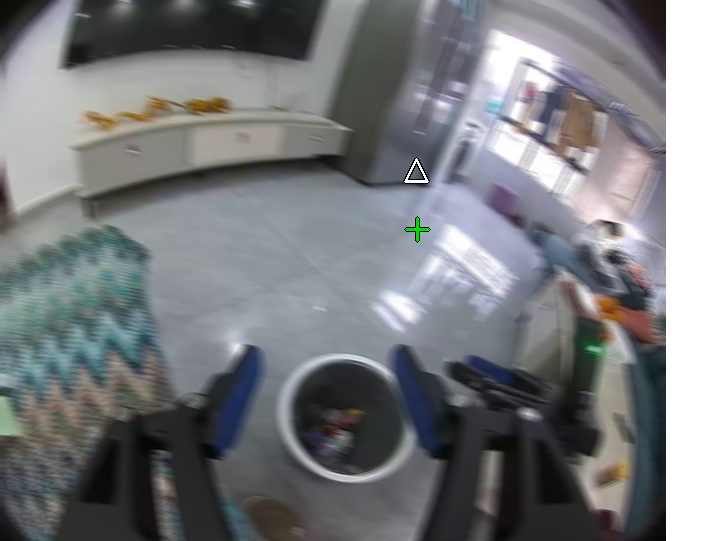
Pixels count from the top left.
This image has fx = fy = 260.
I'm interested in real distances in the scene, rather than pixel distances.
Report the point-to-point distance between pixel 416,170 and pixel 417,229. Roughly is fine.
about 36 in
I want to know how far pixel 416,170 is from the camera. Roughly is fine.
about 89 in
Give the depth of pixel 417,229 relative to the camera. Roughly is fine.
about 65 in
